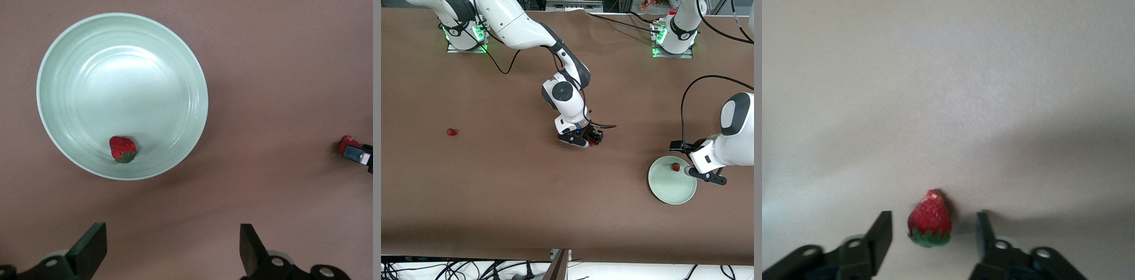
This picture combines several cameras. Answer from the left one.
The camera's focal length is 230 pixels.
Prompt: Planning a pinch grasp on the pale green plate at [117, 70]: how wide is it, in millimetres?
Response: roughly 196 millimetres

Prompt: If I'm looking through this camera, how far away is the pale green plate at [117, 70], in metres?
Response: roughly 0.275 metres

